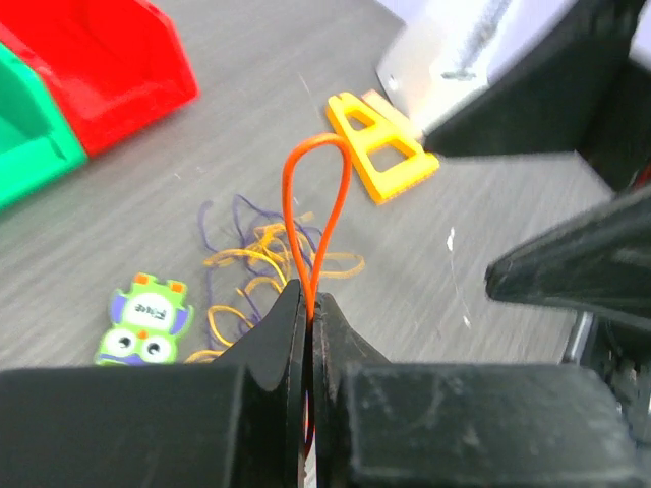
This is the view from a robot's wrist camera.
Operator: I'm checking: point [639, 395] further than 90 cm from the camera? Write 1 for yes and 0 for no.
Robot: 0
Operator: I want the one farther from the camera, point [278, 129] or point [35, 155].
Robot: point [278, 129]
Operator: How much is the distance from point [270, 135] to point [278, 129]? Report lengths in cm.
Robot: 1.3
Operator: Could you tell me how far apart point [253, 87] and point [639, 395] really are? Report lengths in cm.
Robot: 49.1
